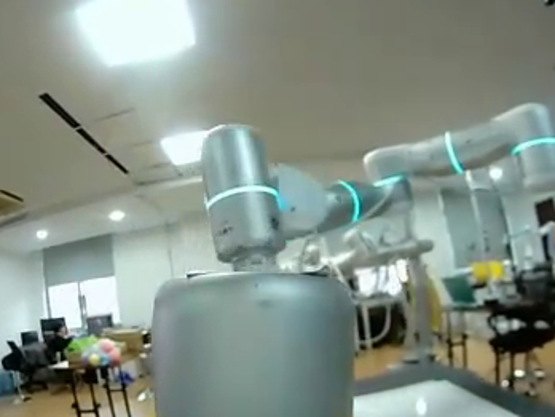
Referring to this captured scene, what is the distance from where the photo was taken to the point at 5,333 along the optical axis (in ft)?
12.139

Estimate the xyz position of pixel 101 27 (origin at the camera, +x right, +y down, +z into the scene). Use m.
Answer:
(-0.945, -1.075, 1.527)

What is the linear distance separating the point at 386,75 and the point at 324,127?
3.250 feet

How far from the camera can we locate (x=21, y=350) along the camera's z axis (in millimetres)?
3343

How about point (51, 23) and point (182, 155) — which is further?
point (182, 155)

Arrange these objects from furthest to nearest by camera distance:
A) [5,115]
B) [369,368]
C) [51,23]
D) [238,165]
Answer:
[369,368]
[5,115]
[51,23]
[238,165]

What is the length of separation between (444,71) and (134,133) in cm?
281.7

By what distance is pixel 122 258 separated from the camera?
4893 millimetres

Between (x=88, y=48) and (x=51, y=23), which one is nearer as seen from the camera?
(x=51, y=23)

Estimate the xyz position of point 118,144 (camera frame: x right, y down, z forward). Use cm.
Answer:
(-150.8, -67.6, 299.6)

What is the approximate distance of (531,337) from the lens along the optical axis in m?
1.787

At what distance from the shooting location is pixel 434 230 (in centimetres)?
483.1

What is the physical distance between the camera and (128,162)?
11.152ft

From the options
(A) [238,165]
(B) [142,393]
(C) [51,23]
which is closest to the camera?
(A) [238,165]

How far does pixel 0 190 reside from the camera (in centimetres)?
291.8

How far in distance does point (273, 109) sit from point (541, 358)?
3450 millimetres

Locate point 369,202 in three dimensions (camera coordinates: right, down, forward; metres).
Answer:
(0.206, -0.019, 0.746)

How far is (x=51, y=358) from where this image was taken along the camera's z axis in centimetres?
367.0

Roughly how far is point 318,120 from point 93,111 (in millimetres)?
2098

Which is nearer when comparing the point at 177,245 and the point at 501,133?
the point at 501,133

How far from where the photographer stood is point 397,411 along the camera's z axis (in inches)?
19.67

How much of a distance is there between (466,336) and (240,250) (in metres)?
2.652

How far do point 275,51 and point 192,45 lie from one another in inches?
23.06
